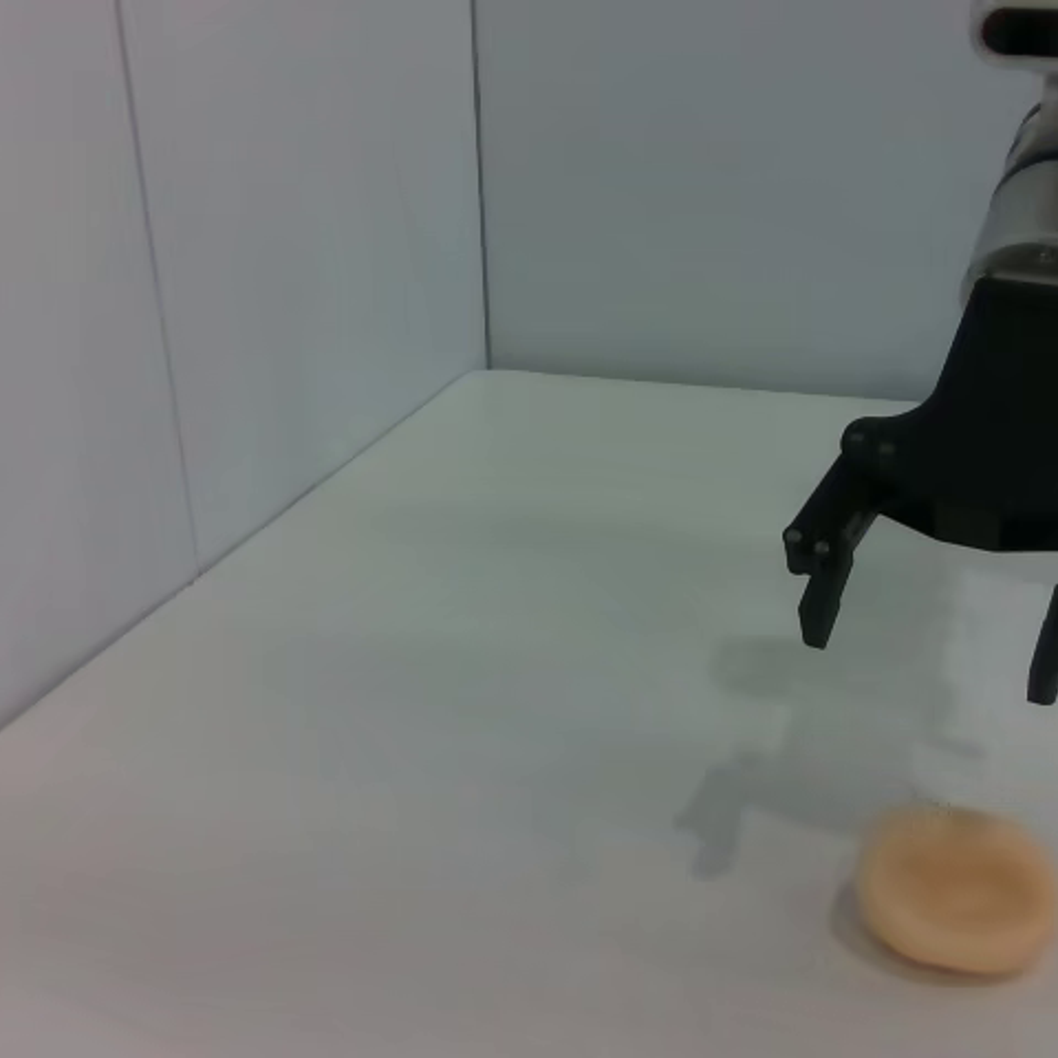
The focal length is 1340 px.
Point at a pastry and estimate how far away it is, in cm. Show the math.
Location: (959, 887)
Edge pixels: (938, 971), (978, 809)
Size in the image = √((978 − 938)² + (971 − 809)²) = 167 px
True size ≈ 5.5 cm
Distance from the camera = focal length × true size ÷ size in the image = 1340 × 5.5 ÷ 167 = 44.1 cm
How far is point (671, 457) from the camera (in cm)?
82.6
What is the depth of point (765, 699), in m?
0.57
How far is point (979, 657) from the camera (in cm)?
60.2
